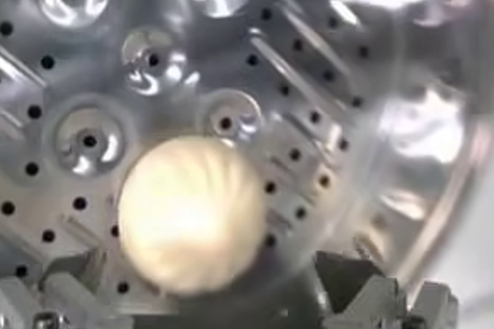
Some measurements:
Q: Tell me the width of the bun in the real world. In millimetres, please. No need to be exact. Return JSON.
A: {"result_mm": 73}
Q: How far back from the lens is the bun? In millimetres, please. No need to be exact. Return JSON.
A: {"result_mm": 264}
